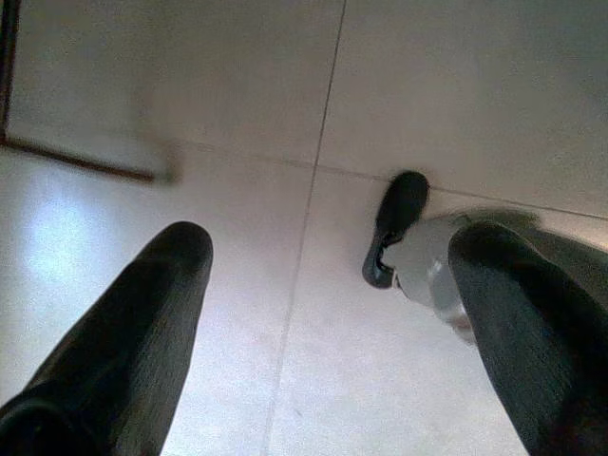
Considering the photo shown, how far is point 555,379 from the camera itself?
0.207 ft

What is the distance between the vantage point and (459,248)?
0.102m

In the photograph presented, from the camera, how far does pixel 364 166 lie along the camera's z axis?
60.6 centimetres

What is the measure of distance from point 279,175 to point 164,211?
0.208 metres

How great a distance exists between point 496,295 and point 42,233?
78.6 centimetres

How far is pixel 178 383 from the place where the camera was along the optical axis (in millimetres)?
80

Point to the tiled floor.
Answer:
(237, 85)

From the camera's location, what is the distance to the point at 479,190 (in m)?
0.594

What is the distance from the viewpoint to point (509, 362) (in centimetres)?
7.6

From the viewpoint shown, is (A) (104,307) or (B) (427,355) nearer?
(A) (104,307)

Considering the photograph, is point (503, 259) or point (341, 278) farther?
point (341, 278)

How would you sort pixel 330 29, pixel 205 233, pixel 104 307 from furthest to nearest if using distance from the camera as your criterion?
1. pixel 330 29
2. pixel 205 233
3. pixel 104 307

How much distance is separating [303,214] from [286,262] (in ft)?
0.285

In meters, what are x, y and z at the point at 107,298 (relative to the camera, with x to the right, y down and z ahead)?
(-0.035, 0.012, 0.067)

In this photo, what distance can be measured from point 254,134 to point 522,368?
1.923ft

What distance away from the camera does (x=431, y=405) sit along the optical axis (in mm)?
651

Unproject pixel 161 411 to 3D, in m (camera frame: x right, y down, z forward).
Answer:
(-0.027, 0.034, 0.071)

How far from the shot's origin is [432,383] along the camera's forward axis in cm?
64.6
